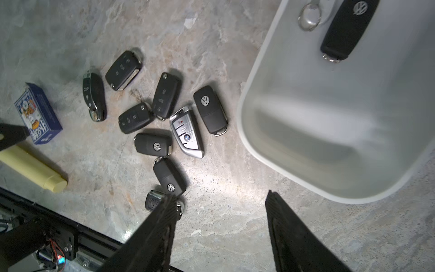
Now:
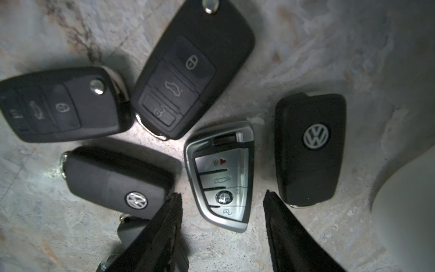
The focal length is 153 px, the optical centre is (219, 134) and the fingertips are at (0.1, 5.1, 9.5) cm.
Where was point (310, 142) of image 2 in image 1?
[204, 103]
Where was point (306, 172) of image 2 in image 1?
[207, 115]
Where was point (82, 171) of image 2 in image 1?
[139, 139]
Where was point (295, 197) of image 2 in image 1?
[210, 128]
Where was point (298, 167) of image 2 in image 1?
[203, 114]
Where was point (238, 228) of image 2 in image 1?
[198, 154]
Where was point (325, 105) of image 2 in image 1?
[204, 90]
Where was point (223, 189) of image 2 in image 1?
[185, 134]
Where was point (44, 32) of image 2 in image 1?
[130, 100]
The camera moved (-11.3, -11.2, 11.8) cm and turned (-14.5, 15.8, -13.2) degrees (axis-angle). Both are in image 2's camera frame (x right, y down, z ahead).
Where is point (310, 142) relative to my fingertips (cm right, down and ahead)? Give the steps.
In image 1: (204, 103)
Lens distortion: small
With the camera's turn undone = (204, 103) rotated by (14.5, -15.8, 13.2) degrees = (169, 47)
Parallax in x = 169 − 310 = -141 px
Pixels from centre = 169 − 219 = -50 px
Depth = (focal length × move right − pixels from centre × move ahead) ÷ parallax = (153 × (-11.3) − (-50) × 11.8) ÷ (-141) = (-1728.9 − (-590)) ÷ (-141) = -1138.9 ÷ (-141) = 8.1 cm
Right of the camera = (x − centre x) × depth ÷ focal length = (310 − 219) × 8.1 ÷ 153 = 4.8 cm
Down from the camera = (y − centre y) × depth ÷ focal length = (142 − 134) × 8.1 ÷ 153 = 0.4 cm
Offset = (right, down, depth) − fingertips = (4.8, 0.4, 8.1) − (0.1, 5.1, 9.5) = (4.7, -4.7, -1.4) cm
Between the fingers? no
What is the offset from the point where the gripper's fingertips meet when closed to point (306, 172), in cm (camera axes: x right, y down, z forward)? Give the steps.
In image 1: (207, 115)
Lens distortion: small
With the camera's turn undone = (207, 115) rotated by (14.5, -15.8, 13.2) degrees = (170, 63)
Parallax in x = 170 − 306 = -136 px
Pixels from centre = 170 − 219 = -49 px
Depth = (focal length × move right − pixels from centre × move ahead) ÷ parallax = (153 × (-11.3) − (-49) × 11.8) ÷ (-136) = (-1728.9 − (-578.2)) ÷ (-136) = -1150.7 ÷ (-136) = 8.5 cm
Right of the camera = (x − centre x) × depth ÷ focal length = (306 − 219) × 8.5 ÷ 153 = 4.8 cm
Down from the camera = (y − centre y) × depth ÷ focal length = (172 − 134) × 8.5 ÷ 153 = 2.1 cm
Offset = (right, down, depth) − fingertips = (4.8, 2.1, 8.5) − (0.1, 5.1, 9.5) = (4.7, -3.0, -1.0) cm
Between the fingers? no
